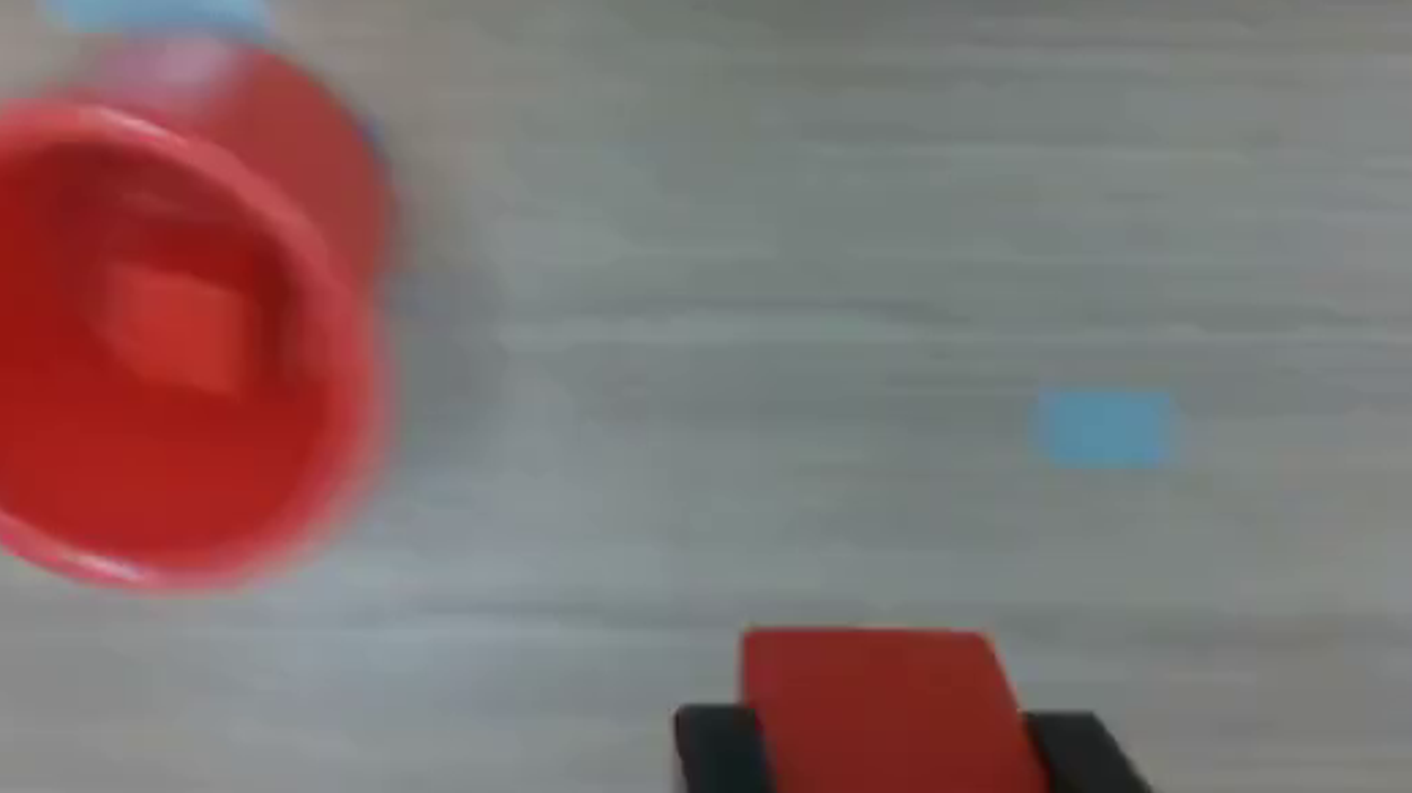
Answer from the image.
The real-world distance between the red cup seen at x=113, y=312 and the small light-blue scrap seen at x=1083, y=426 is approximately 0.213 m.
